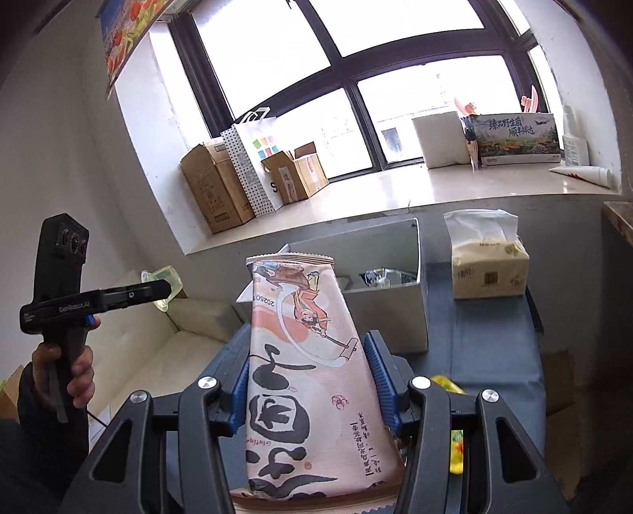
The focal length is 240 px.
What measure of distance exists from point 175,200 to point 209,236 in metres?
0.245

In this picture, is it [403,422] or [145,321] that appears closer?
[403,422]

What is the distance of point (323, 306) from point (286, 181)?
2.888 ft

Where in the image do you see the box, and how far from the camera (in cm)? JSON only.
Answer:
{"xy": [396, 312], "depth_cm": 28.7}

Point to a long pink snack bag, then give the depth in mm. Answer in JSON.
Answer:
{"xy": [305, 364], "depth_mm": 97}

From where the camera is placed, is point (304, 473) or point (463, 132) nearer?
point (304, 473)

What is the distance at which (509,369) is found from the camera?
0.702 feet

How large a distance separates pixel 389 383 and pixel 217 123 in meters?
1.456

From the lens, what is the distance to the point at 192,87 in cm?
96.1

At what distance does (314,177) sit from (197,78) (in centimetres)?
97.5

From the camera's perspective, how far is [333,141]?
3.243 feet

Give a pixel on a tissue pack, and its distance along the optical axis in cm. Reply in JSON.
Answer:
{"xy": [489, 269], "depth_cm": 30.2}

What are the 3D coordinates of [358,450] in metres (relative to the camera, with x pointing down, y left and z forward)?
(0.064, -0.017, 0.070)

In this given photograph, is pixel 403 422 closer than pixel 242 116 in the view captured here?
Yes

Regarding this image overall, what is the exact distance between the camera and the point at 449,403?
2.44 inches

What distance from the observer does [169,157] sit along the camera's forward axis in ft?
2.889

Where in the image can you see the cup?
(164, 277)

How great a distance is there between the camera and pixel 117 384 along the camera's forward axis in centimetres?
89.2

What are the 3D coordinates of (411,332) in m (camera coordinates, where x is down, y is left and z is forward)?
(0.077, -0.131, 0.296)

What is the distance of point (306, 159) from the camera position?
920mm

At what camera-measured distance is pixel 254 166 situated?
34.29 inches
